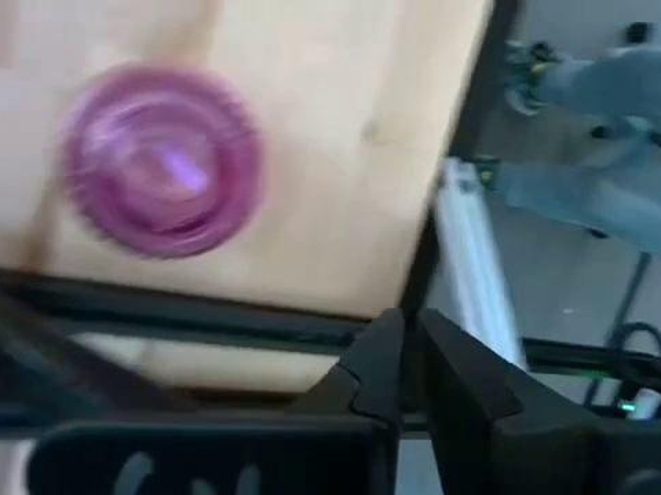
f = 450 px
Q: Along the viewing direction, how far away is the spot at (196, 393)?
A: 25.3 centimeters
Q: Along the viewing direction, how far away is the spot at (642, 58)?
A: 92.9 centimeters
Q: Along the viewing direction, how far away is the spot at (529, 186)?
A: 112.6 centimeters
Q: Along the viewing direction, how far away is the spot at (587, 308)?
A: 156.9 centimeters
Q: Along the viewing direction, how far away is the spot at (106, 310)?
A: 22.0 centimeters
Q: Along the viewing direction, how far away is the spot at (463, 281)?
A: 23.7 centimeters
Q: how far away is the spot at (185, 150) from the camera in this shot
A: 12.9 centimeters
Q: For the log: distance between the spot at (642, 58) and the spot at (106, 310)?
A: 116.4 centimeters
